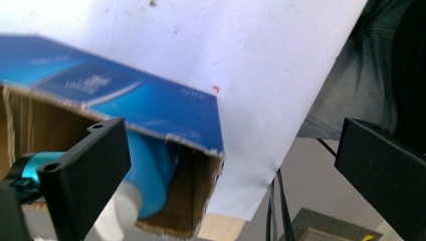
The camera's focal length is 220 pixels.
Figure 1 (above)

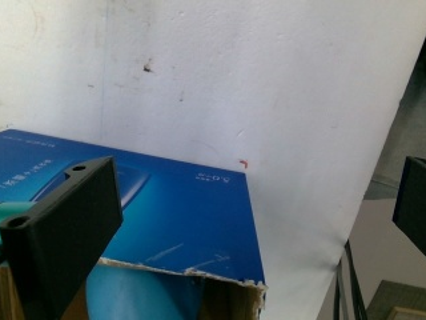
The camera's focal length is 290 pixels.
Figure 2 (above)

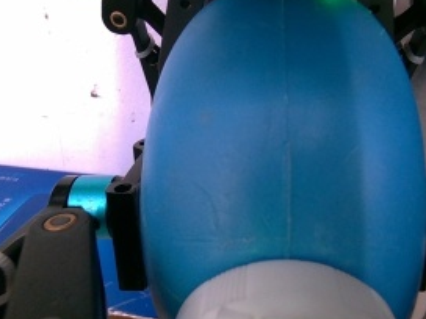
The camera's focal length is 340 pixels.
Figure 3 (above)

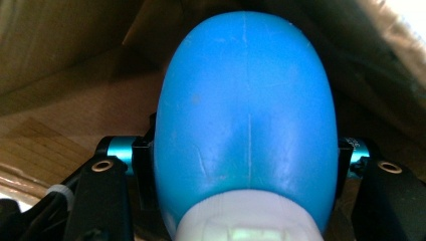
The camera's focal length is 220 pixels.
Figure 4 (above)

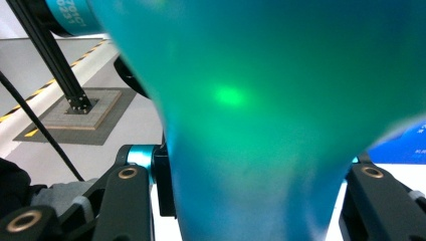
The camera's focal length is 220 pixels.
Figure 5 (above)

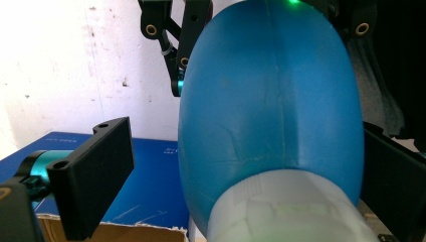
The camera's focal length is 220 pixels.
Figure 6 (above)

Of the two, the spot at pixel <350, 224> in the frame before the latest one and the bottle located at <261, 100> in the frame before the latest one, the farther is the spot at pixel <350, 224> in the frame before the latest one.
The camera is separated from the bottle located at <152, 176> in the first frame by eighteen centimetres.
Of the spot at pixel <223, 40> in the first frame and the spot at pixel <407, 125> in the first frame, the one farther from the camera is the spot at pixel <407, 125> in the first frame.
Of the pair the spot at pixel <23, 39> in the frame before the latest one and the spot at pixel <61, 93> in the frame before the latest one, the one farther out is the spot at pixel <23, 39> in the frame before the latest one.
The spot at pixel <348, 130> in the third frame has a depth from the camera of six centimetres.
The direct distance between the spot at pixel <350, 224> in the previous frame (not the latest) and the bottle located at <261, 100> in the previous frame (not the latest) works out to six centimetres.
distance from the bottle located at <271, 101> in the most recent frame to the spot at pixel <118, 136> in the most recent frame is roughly seven centimetres
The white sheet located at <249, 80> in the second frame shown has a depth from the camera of twenty-eight centimetres.
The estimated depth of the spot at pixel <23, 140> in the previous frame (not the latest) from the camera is one hundred thirty-two centimetres.
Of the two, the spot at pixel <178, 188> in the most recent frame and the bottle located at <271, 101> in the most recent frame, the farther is the spot at pixel <178, 188> in the most recent frame.
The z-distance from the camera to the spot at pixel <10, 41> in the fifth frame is three hundred one centimetres.
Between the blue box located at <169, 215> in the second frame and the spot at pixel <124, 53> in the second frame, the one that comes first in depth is the blue box located at <169, 215> in the second frame.
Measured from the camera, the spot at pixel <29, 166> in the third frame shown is thirty-six centimetres away.
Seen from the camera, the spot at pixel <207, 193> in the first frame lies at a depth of eighteen centimetres.
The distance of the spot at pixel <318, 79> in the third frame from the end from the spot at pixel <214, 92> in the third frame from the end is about three centimetres.
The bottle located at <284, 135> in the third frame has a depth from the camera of six centimetres.
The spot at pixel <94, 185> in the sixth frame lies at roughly seven centimetres from the camera.
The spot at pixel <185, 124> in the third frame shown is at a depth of seven centimetres.
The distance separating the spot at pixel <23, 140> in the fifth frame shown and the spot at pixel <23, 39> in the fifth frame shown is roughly two hundred fifty-eight centimetres.
